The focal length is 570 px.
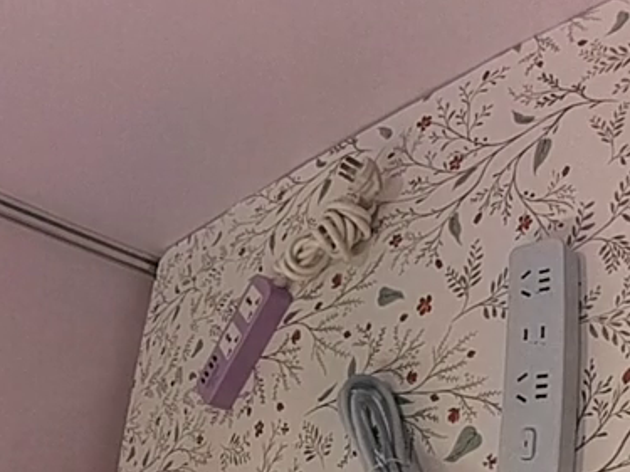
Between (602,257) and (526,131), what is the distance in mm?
140

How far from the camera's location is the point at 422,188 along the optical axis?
523 millimetres

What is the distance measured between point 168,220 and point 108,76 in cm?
32.9

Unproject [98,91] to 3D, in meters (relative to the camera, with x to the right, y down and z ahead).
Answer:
(-0.253, -0.172, 0.629)

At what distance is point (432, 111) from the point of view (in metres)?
0.554

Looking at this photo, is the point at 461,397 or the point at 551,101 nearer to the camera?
the point at 461,397

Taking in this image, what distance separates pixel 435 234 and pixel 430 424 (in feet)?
0.532

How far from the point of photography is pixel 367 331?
507mm

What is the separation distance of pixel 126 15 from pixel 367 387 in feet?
1.371

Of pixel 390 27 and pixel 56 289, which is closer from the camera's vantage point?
pixel 390 27

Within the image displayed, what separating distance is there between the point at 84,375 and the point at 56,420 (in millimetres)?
93

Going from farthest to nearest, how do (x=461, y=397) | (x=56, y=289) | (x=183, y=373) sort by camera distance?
(x=56, y=289) → (x=183, y=373) → (x=461, y=397)

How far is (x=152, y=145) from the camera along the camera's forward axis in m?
0.718

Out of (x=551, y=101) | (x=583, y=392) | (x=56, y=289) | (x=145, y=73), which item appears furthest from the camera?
(x=56, y=289)

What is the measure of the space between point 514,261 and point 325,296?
239mm

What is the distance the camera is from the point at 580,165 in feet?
1.286

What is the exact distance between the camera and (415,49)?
1.723ft

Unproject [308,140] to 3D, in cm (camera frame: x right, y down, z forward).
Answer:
(-0.8, -11.3, 67.6)

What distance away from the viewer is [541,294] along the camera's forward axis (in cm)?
34.8

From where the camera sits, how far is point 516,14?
46.5cm

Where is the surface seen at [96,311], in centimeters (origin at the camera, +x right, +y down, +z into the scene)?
(-37.9, 12.6, 94.1)

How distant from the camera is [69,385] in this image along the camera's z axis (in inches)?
34.18

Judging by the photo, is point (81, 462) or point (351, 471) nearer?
point (351, 471)
